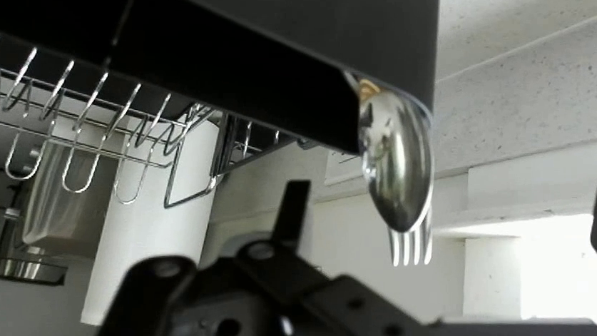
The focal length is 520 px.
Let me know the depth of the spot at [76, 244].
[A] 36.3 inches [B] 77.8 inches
[A] 36.3 inches
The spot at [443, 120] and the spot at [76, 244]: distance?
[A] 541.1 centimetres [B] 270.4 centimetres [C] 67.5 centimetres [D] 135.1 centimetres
[C] 67.5 centimetres
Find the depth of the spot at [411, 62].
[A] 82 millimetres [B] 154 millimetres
[B] 154 millimetres
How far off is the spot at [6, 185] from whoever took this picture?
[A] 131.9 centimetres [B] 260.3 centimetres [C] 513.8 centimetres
[A] 131.9 centimetres
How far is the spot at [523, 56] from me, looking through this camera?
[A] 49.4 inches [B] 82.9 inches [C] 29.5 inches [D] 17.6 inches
[D] 17.6 inches
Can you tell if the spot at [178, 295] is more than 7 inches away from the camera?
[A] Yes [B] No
[B] No
